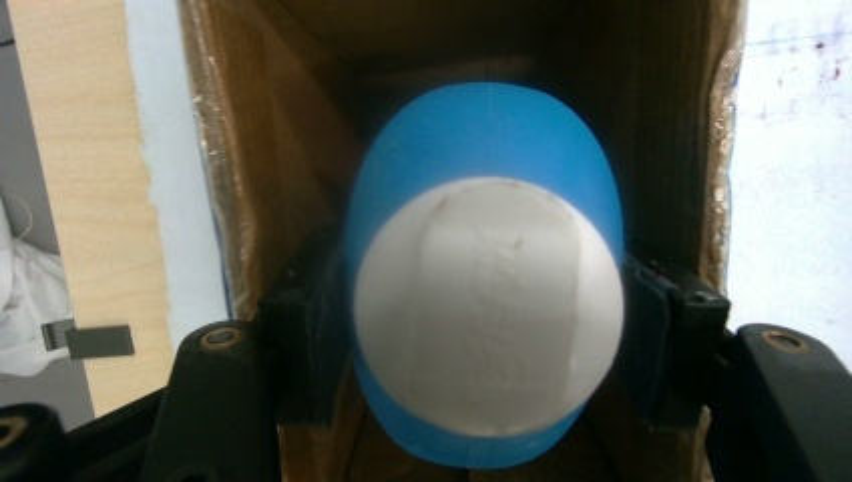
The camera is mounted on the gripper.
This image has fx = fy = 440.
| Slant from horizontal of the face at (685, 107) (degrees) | 84 deg |
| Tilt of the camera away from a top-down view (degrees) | 11 deg |
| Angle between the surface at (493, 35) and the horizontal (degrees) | 90 deg |
